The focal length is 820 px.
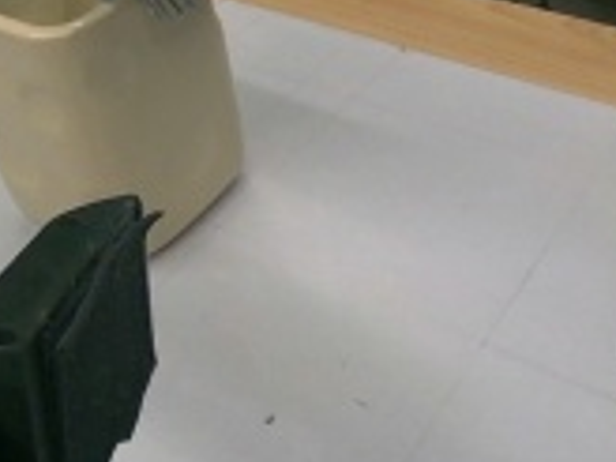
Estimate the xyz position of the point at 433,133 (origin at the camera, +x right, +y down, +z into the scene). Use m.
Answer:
(0.057, -0.044, 0.369)

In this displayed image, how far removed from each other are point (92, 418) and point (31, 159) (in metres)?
0.23

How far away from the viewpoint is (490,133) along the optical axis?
36.4 centimetres

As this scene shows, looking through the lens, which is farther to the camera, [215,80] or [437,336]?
[215,80]

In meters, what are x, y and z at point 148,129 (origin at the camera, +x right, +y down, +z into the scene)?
(-0.056, -0.036, 0.289)

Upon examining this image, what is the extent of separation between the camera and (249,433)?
26.6 cm

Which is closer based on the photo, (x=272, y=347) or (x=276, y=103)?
(x=272, y=347)

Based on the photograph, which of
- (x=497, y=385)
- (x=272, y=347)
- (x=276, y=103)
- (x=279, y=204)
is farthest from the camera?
(x=276, y=103)

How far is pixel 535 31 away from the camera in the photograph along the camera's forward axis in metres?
0.46

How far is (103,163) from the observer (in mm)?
284

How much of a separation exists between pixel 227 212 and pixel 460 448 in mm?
143

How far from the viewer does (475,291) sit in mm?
299

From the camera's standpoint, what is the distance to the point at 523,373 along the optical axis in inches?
10.68

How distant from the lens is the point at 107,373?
86mm

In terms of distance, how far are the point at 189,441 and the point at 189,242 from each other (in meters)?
0.09

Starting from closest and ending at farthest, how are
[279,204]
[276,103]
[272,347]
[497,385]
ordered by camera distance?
1. [497,385]
2. [272,347]
3. [279,204]
4. [276,103]

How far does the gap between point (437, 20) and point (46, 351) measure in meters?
0.43

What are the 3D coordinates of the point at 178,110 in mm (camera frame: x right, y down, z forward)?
(-46, -43, 296)

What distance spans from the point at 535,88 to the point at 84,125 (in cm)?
21.7

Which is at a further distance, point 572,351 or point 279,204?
point 279,204

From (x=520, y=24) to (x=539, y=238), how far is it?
0.19m

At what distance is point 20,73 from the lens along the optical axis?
0.26 m

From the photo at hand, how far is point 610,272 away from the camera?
29.8cm
